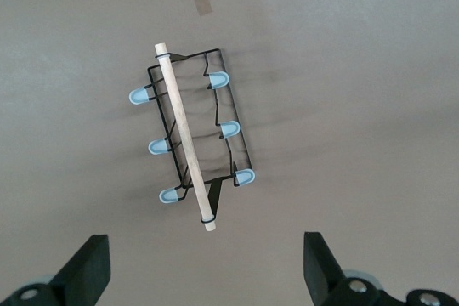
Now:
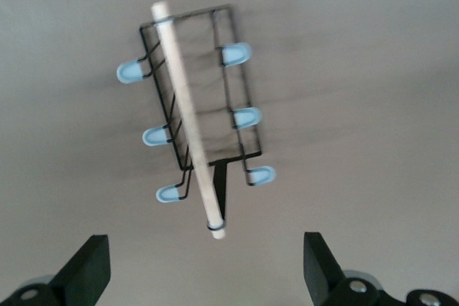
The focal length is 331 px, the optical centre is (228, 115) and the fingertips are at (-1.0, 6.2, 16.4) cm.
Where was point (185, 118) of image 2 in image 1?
[180, 128]
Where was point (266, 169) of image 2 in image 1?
[249, 172]
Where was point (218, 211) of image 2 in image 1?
[209, 206]
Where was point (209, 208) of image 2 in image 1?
[201, 203]
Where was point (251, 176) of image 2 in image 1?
[237, 178]
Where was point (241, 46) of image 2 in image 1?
[224, 73]
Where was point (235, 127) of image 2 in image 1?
[222, 137]
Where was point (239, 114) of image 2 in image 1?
[224, 126]
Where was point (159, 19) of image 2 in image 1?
[160, 54]
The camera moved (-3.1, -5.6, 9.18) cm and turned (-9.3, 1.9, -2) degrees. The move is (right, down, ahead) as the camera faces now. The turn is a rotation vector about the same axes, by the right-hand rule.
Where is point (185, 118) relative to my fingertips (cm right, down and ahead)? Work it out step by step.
Match in image 1: (180, 128)
Lens distortion: small
Corrected for the turn = (180, 128) rotated by (9.3, -1.9, 2) degrees = (169, 72)
Shift in y = 72 - 118 = -46 px
Pixels from centre = 72 - 115 = -43 px
Depth = (focal length * move down - pixels from centre * move ahead) / shift = (331 * (-5.6) - (-43) * 9.18) / (-46) = (-1853.6 - (-394.74)) / (-46) = -1458.86 / (-46) = 31.7 cm
Right of the camera = (x - centre x) * depth / focal length = (185 - 228) * 31.7 / 331 = -4.1 cm
Down from the camera = (y - centre y) * depth / focal length = (118 - 115) * 31.7 / 331 = 0.3 cm
Offset = (right, down, depth) - fingertips = (-4.1, 0.3, 31.7) - (-1.0, 6.2, 16.4) = (-3.1, -5.9, 15.3) cm
Would the fingertips close on that exact spot? no
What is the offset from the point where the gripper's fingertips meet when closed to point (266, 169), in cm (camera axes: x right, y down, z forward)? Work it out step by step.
Match in image 1: (249, 172)
Lens distortion: small
Corrected for the turn = (249, 172) rotated by (9.3, -1.9, 2) degrees = (237, 118)
Shift in y = 118 - 169 = -51 px
Pixels from centre = 118 - 115 = 3 px
Depth = (focal length * move down - pixels from centre * move ahead) / shift = (331 * (-5.6) - 3 * 9.18) / (-51) = (-1853.6 - 27.54) / (-51) = -1881.14 / (-51) = 36.9 cm
Right of the camera = (x - centre x) * depth / focal length = (266 - 228) * 36.9 / 331 = 4.2 cm
Down from the camera = (y - centre y) * depth / focal length = (169 - 115) * 36.9 / 331 = 6.0 cm
Offset = (right, down, depth) - fingertips = (4.2, 6.0, 36.9) - (-1.0, 6.2, 16.4) = (5.2, -0.2, 20.5) cm
Would the fingertips close on that exact spot? no
